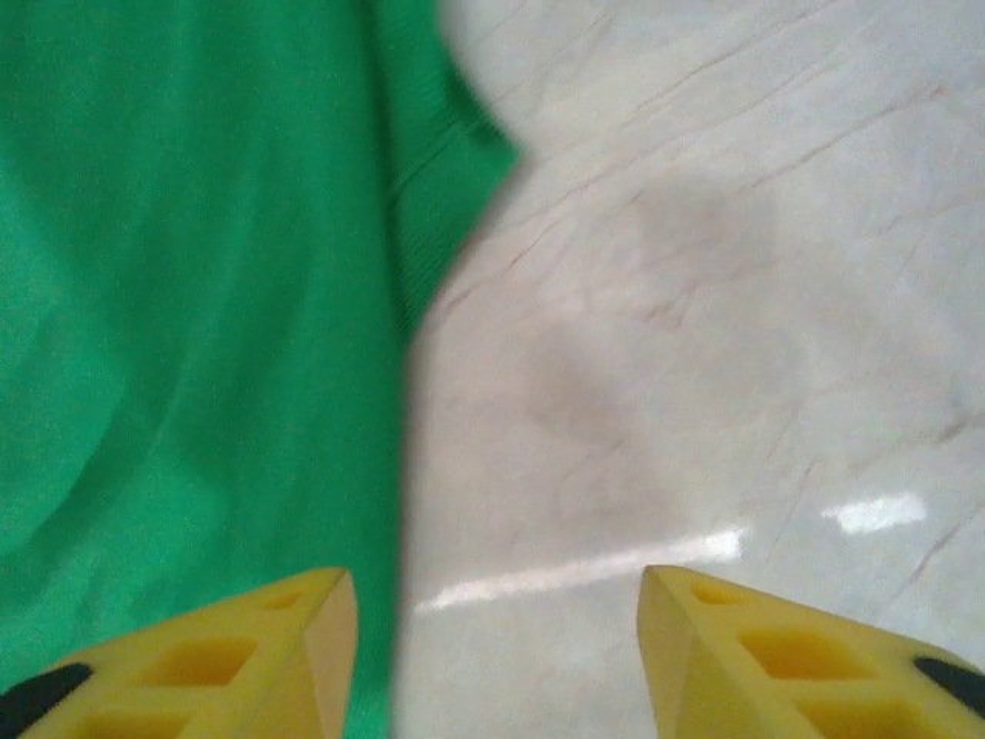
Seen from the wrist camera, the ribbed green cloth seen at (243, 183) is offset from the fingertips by 0.07 meters to the left.
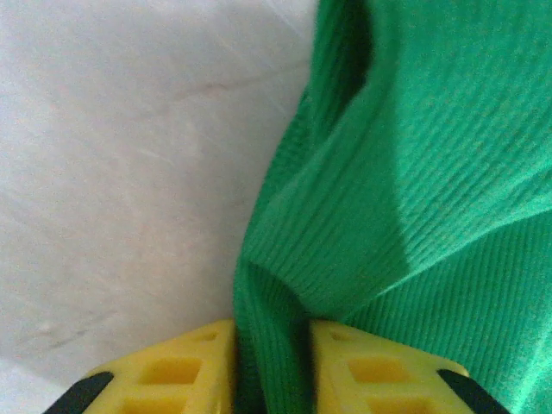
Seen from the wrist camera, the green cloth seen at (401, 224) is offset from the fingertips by 0.03 meters to the right.
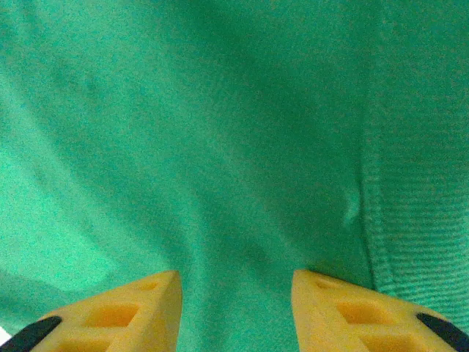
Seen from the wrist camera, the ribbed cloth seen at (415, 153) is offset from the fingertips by 0.05 meters to the right.
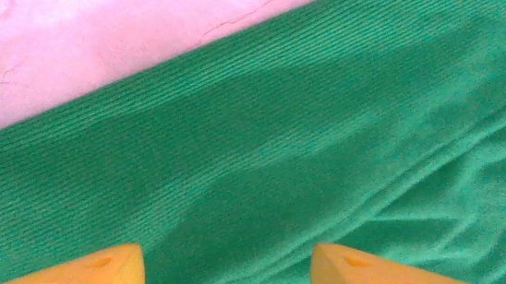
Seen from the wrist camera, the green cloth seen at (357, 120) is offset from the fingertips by 0.05 meters to the right.
